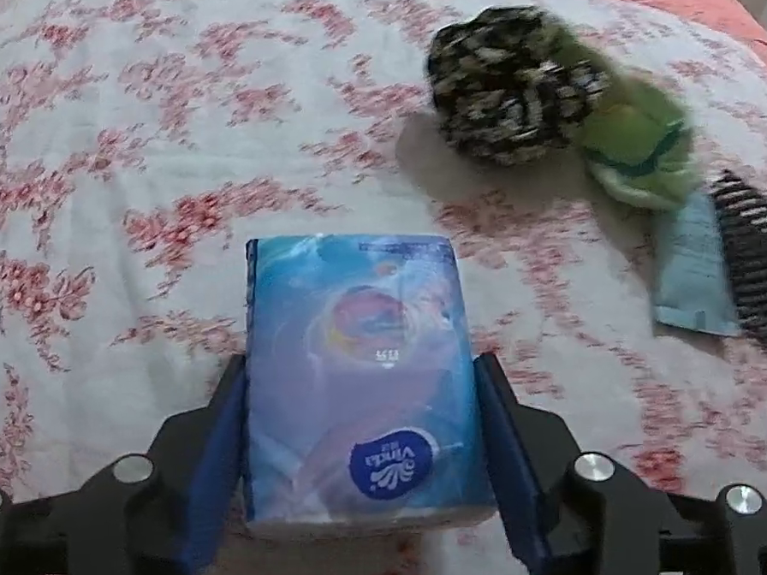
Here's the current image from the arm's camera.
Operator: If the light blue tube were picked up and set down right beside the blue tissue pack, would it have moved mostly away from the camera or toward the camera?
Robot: Toward the camera.
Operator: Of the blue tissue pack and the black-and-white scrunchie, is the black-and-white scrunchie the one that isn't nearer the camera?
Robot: Yes.
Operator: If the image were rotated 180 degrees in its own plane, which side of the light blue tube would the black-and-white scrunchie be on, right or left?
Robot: Right.
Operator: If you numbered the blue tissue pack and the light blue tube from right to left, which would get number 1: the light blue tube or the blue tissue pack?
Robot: The light blue tube.
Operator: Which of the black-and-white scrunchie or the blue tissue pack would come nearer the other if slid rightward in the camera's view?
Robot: The blue tissue pack.
